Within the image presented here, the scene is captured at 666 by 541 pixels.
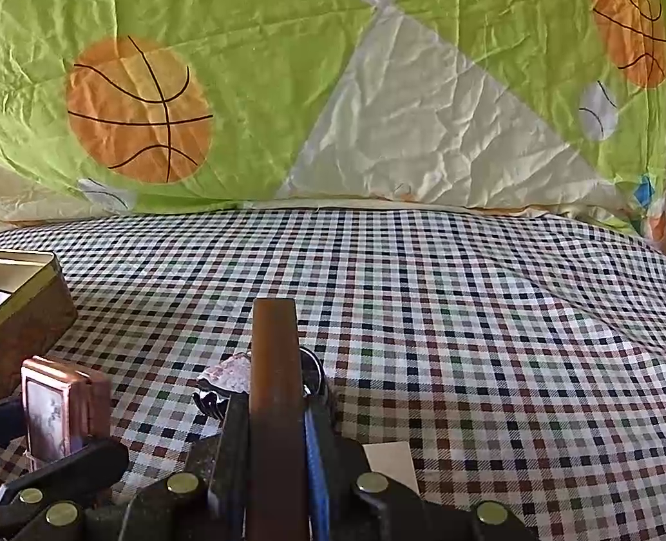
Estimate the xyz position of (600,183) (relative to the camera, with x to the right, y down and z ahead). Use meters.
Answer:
(0.316, -0.106, 0.378)

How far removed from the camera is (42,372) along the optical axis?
0.375ft

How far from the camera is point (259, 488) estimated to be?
8.6 cm

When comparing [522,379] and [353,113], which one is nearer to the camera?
[522,379]

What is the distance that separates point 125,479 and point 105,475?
0.162 feet

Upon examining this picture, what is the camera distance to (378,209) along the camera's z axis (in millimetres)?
410

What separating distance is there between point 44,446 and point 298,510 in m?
0.109

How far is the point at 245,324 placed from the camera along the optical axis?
0.252m

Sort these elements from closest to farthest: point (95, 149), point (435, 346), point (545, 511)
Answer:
1. point (545, 511)
2. point (435, 346)
3. point (95, 149)

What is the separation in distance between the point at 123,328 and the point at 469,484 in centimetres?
23.6

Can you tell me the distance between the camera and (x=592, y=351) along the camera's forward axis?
0.228 meters

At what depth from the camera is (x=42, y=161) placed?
34.4cm

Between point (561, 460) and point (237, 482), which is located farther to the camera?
point (561, 460)

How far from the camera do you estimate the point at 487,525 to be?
62 mm

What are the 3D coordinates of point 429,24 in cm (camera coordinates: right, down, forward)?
(9.7, -22.5, 30.6)

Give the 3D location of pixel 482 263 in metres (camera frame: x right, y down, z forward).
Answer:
(0.126, -0.008, 0.316)

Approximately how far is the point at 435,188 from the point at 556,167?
0.478 ft

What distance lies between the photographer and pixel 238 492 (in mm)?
73

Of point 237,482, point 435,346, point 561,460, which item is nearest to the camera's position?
point 237,482

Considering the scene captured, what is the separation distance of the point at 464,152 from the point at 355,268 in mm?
172

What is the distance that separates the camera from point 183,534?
2.34 inches

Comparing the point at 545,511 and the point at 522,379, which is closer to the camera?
the point at 545,511

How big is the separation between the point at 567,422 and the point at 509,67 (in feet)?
1.039
